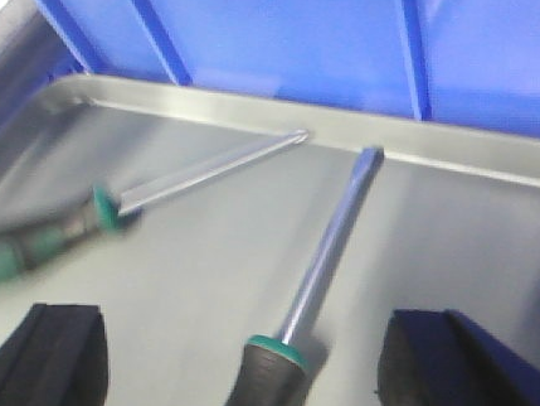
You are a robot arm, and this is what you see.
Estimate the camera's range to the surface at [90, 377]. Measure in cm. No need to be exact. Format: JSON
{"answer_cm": 10}
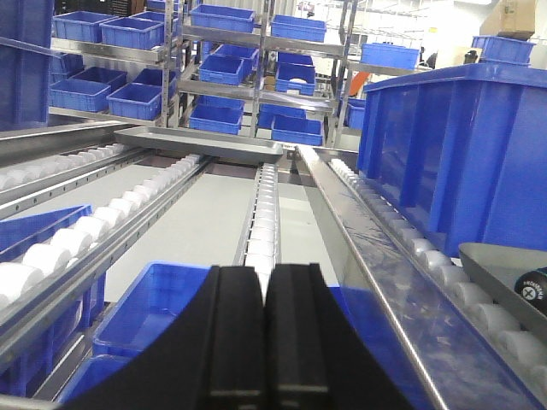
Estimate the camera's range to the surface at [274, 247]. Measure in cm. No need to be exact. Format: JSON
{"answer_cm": 38}
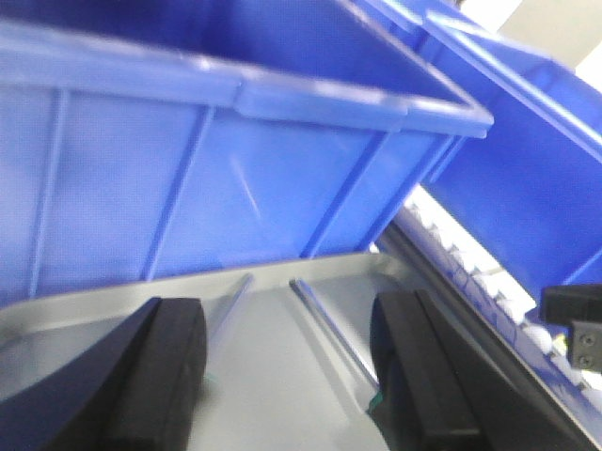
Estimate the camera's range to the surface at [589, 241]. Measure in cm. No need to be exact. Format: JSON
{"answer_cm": 47}
